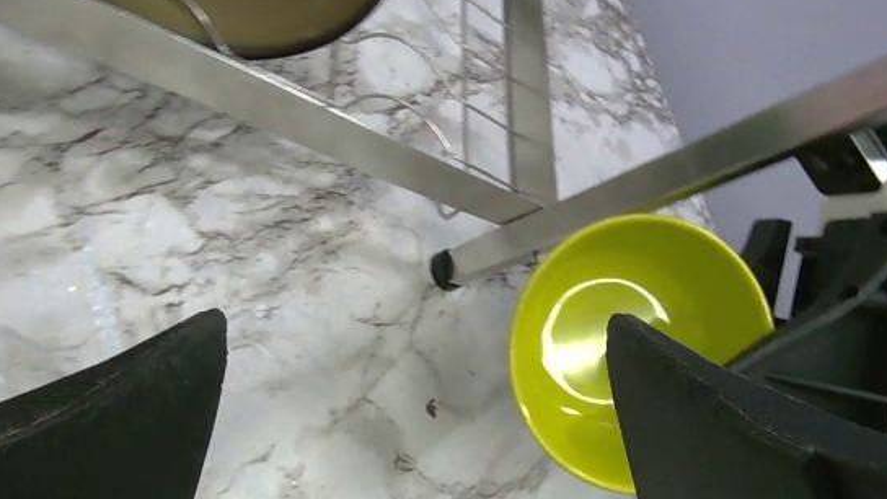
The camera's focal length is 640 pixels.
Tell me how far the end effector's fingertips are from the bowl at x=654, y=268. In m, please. 0.169 metres.
